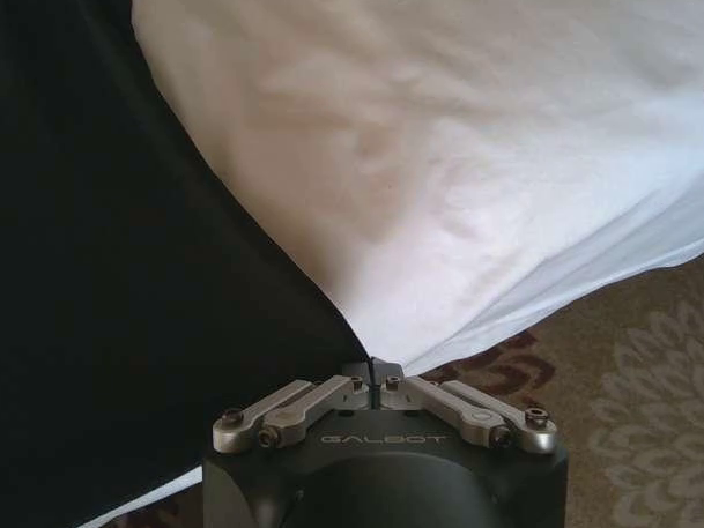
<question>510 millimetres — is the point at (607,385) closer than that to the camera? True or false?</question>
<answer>False</answer>
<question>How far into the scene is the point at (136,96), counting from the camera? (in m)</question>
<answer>Roughly 0.276 metres</answer>
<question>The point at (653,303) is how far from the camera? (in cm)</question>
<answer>Roughly 92.9 centimetres</answer>
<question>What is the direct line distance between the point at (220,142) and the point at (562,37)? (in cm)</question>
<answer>Roughly 22.9 centimetres</answer>
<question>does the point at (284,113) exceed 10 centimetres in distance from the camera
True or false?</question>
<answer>True</answer>
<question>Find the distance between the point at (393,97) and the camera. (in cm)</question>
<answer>Roughly 27.5 centimetres</answer>
